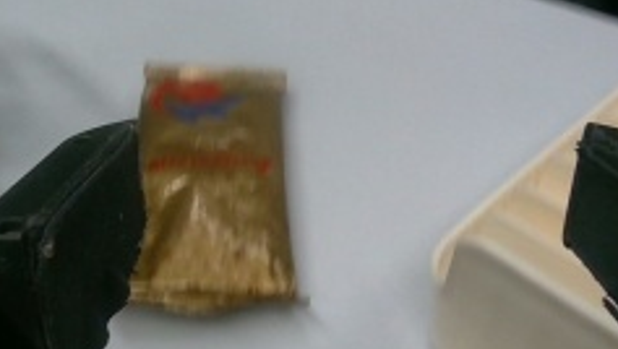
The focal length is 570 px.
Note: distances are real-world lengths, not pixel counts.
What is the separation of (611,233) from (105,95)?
1.214 ft

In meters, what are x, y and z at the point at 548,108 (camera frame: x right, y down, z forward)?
(0.161, -0.045, 0.382)

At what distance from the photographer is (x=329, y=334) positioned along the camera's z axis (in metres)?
0.25

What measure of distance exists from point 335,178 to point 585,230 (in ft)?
0.79

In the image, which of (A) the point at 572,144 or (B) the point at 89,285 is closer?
(B) the point at 89,285

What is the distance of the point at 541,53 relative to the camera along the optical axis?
0.44m

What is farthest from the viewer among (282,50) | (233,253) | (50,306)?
(282,50)

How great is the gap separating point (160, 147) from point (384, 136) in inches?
5.45

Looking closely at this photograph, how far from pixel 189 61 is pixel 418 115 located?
0.595ft

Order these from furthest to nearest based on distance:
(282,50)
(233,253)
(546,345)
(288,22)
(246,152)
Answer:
(288,22) → (282,50) → (246,152) → (233,253) → (546,345)

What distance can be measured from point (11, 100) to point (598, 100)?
407 mm

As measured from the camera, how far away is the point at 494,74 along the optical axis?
1.363 feet

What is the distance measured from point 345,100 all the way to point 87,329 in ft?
1.07

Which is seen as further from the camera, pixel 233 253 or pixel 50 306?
pixel 233 253

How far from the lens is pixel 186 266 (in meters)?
0.25

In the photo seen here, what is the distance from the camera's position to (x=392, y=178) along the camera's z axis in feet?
1.08

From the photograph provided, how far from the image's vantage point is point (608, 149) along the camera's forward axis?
8.3 centimetres

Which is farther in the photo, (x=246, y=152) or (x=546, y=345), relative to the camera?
(x=246, y=152)

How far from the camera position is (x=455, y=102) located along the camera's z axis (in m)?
0.39

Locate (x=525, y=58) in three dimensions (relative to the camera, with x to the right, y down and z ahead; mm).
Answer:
(166, -90, 433)

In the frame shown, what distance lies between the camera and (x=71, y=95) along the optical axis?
0.40 m

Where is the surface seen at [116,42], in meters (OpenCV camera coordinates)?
(-0.158, -0.108, 0.454)

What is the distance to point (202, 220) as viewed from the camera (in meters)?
0.27
